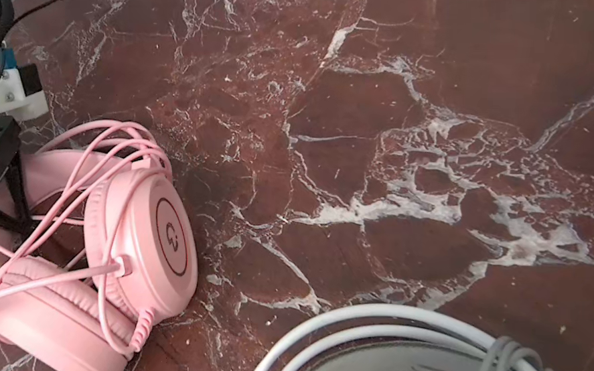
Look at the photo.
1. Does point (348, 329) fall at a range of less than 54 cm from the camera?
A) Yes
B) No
A)
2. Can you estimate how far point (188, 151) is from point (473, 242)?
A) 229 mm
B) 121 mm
A)
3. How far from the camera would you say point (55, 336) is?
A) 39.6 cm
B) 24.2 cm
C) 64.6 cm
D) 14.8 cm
B)
